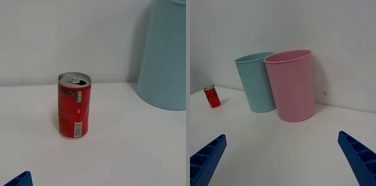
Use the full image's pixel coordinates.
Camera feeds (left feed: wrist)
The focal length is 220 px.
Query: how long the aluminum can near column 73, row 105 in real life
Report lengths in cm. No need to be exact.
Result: around 11 centimetres
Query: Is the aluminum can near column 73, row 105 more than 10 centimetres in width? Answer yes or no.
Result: no
